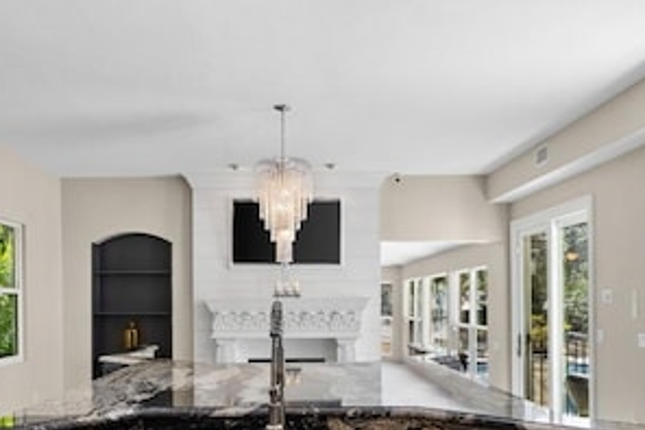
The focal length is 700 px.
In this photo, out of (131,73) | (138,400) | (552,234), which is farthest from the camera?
(552,234)

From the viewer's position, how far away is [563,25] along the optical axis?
3.74 m

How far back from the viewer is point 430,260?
11249mm

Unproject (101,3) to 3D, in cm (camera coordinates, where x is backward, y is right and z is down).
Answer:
(-322, -101, -94)

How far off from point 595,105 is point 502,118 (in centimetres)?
63

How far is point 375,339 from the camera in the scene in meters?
7.35

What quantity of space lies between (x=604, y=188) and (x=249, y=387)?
395 cm

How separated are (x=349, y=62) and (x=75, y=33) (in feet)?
4.92

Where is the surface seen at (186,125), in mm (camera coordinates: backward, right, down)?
(-5358, -1048, -665)

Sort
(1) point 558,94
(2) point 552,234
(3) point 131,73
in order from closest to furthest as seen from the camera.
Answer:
(3) point 131,73, (1) point 558,94, (2) point 552,234

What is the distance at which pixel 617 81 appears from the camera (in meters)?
4.73

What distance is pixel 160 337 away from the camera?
734 cm

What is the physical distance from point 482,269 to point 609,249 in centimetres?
288

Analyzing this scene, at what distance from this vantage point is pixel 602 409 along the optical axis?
5.70 meters

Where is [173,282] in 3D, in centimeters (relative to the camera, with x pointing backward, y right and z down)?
(-731, -160, 73)

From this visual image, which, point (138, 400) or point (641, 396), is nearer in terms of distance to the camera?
point (138, 400)

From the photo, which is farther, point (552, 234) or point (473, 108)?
point (552, 234)

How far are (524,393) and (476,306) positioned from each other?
1.61 meters

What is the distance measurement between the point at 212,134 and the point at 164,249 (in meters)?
2.27

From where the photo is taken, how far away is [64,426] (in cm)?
193

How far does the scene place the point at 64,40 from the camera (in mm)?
3619

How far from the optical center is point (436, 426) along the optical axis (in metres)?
2.26

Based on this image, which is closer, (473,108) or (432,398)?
(432,398)
